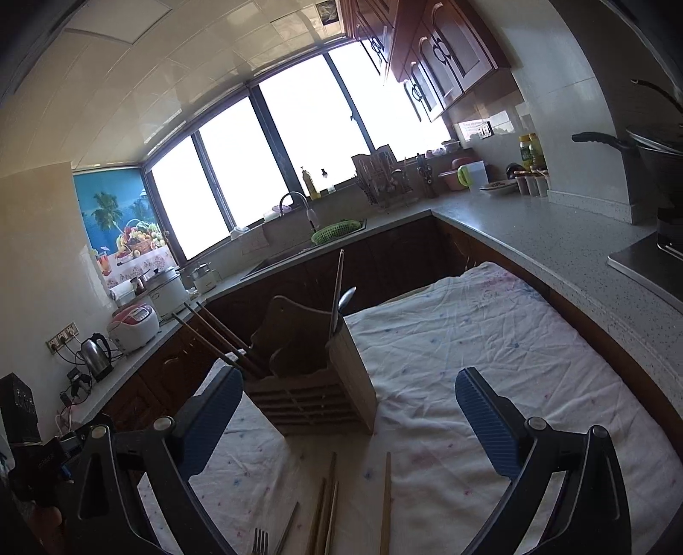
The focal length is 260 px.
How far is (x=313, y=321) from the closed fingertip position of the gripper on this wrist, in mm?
177

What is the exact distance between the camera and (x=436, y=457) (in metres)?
0.22

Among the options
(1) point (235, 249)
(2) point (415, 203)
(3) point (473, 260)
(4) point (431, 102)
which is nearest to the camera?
(3) point (473, 260)

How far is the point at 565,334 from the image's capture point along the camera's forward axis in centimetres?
26.2

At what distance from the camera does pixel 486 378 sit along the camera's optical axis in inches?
11.08

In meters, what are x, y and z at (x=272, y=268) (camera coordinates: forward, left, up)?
(1.331, 0.384, 0.125)

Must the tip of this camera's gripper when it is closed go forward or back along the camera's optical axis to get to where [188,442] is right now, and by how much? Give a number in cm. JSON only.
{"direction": "back", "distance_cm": 7.0}

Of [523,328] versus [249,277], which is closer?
[523,328]

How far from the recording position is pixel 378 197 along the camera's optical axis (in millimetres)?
1489

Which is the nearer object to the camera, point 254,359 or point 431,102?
point 254,359

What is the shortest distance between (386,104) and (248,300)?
66.50 inches

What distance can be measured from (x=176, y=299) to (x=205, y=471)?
4.635 ft

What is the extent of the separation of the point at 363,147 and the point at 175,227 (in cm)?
178.6

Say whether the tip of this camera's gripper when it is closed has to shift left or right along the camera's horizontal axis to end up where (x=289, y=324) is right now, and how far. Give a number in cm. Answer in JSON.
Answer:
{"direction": "left", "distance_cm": 7.0}

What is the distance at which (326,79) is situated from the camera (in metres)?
1.50

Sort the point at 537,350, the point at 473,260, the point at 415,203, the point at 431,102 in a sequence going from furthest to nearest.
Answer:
1. the point at 415,203
2. the point at 431,102
3. the point at 473,260
4. the point at 537,350

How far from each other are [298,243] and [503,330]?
1634 mm

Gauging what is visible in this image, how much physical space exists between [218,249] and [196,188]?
2.060ft

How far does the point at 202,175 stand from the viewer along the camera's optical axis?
1821 millimetres

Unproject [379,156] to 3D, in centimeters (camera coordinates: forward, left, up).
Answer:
(143.9, -20.2, 82.6)

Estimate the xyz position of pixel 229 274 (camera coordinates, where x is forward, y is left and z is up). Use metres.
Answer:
(1.956, 0.934, 0.144)

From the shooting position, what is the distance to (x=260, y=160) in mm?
1789

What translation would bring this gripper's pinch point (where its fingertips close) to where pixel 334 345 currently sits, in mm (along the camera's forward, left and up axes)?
(129, 13, -16)

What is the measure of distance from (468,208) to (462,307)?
1.979 ft

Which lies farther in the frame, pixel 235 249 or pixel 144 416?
pixel 235 249

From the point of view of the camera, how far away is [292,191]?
1.82m

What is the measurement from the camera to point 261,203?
1919 millimetres
